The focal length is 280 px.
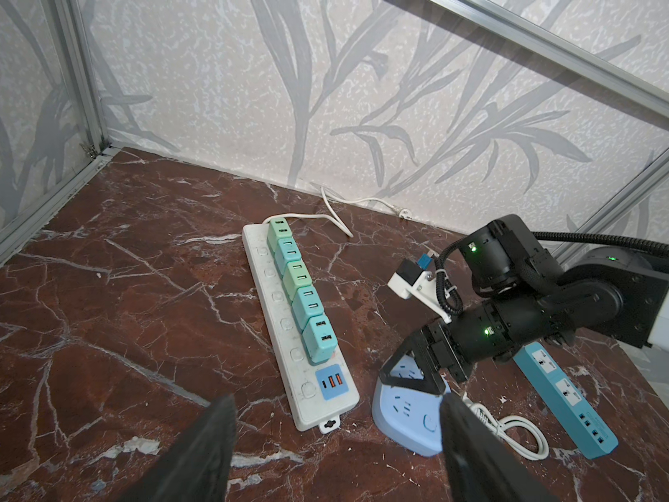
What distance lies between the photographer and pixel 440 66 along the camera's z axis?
1.714 feet

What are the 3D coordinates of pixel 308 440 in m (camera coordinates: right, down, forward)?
(-0.030, 0.204, 0.326)

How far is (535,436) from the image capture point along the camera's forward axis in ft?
1.356

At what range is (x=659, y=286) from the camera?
0.683 ft

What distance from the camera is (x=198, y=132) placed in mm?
588

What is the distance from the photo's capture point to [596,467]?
415mm

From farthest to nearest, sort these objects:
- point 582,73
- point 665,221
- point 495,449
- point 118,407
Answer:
point 665,221, point 582,73, point 118,407, point 495,449

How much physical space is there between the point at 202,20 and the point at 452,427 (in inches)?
24.27

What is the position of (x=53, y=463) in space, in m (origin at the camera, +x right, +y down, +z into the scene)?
(-0.252, 0.178, 0.255)

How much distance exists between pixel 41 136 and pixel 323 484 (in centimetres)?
64.4

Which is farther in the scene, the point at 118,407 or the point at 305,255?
the point at 305,255

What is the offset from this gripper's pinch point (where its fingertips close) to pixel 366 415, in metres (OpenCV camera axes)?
(0.041, 0.147, 0.269)

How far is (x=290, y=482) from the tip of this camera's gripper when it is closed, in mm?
271

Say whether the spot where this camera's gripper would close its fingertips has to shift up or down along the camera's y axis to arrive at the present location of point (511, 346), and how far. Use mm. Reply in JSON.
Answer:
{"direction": "down", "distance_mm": 47}

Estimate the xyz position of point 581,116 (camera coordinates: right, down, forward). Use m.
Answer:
(0.527, -0.267, 0.591)

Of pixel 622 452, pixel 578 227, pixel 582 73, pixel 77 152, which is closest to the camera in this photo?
pixel 622 452

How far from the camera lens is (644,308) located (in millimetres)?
217

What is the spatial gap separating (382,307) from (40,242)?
19.86 inches

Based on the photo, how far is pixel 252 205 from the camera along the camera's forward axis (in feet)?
1.847

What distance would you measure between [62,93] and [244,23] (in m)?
0.334

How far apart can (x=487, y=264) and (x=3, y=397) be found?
1.650 ft

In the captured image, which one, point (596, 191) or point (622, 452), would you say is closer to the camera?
point (622, 452)

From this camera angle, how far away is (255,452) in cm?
30.3

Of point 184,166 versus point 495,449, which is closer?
point 495,449

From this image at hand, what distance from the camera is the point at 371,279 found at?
0.526 metres

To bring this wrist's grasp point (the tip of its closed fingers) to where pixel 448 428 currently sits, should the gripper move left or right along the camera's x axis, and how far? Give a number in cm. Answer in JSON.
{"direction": "right", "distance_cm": 3.5}

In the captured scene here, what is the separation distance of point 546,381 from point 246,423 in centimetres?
46.9
